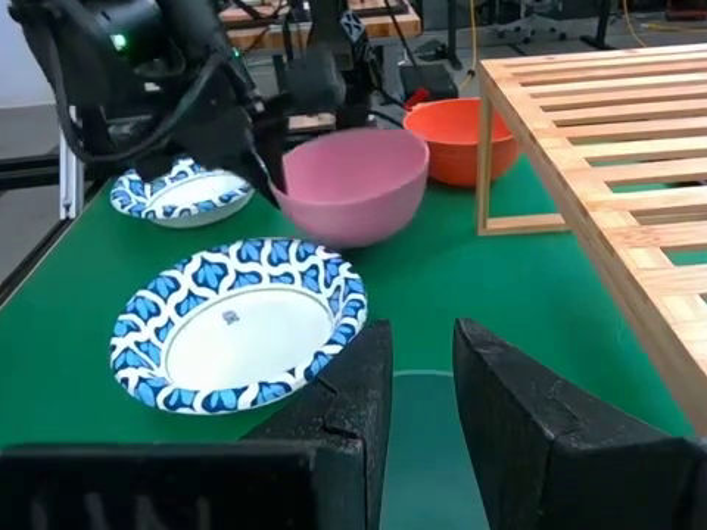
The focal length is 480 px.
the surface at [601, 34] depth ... 412 centimeters
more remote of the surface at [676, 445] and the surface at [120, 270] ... the surface at [120, 270]
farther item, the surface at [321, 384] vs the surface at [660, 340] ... the surface at [660, 340]
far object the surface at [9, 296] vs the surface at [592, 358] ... the surface at [9, 296]
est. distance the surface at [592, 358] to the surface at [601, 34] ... 481 centimeters
